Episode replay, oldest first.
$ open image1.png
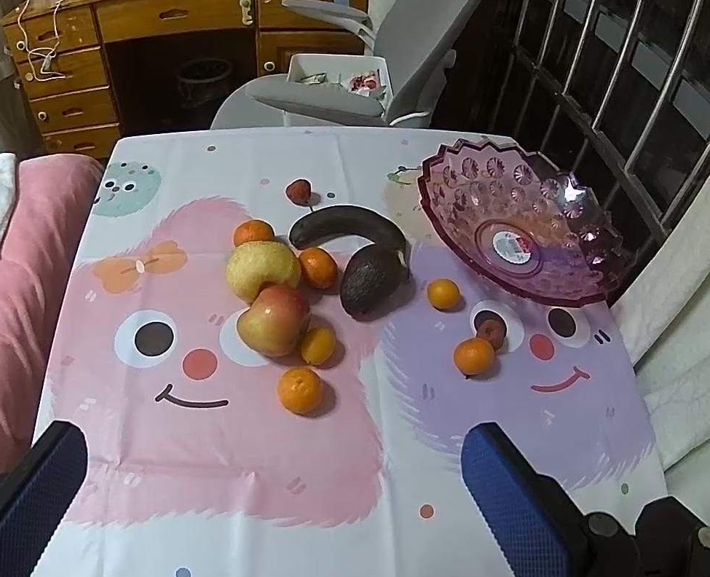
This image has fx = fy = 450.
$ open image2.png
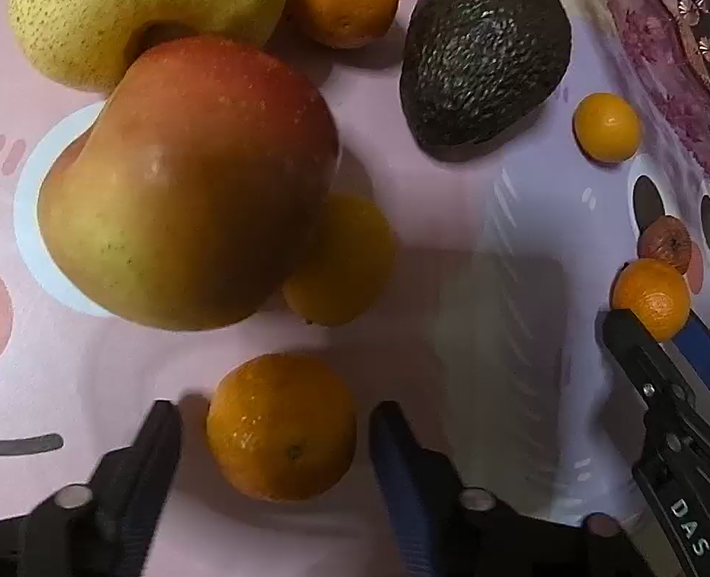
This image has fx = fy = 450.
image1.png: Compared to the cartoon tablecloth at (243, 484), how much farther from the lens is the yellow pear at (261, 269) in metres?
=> 0.064 m
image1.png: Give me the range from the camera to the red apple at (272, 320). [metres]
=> 0.382 m
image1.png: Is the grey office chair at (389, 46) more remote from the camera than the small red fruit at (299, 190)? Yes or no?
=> yes
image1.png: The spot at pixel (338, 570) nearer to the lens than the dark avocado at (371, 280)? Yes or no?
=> yes
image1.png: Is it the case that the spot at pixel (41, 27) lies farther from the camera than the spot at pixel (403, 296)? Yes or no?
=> yes
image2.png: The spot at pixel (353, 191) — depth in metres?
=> 0.142 m
